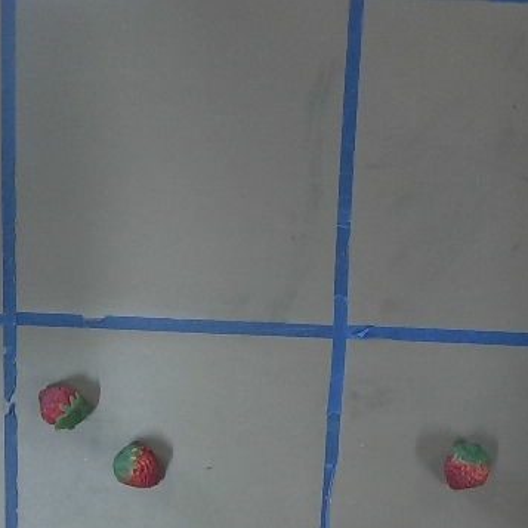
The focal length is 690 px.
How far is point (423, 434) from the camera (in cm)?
51.6
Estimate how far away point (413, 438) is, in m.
0.517
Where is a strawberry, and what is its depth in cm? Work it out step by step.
Pixel: (469, 462)
Edges: (467, 442), (467, 488)
Apparent size = 488 − 442 = 46 px
Physical size ≈ 3.3 cm
Distance from the camera = focal length × physical size ÷ apparent size = 690 × 3.3 ÷ 46 = 49.5 cm
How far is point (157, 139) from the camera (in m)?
0.489
